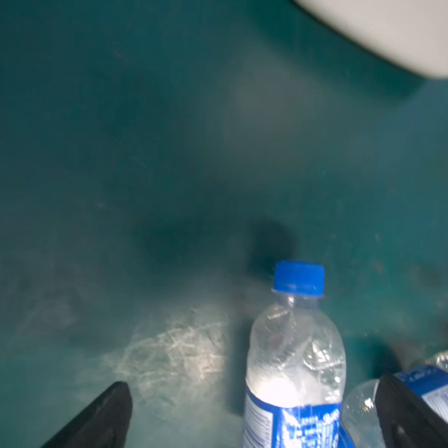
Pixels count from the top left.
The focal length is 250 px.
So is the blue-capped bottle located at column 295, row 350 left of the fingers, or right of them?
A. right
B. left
A.
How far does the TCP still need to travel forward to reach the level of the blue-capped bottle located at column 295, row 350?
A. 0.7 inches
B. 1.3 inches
B.
